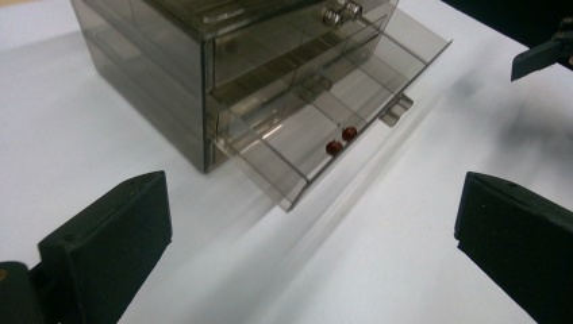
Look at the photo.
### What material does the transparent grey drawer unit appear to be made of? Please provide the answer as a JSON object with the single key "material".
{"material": "plastic"}

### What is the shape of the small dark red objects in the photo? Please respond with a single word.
Round

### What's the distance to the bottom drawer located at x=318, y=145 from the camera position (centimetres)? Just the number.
24.5

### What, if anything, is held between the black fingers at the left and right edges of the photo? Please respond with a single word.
Nothing

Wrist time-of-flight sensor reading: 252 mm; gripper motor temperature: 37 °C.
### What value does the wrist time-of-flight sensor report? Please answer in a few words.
252 mm

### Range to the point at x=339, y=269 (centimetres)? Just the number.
19.0

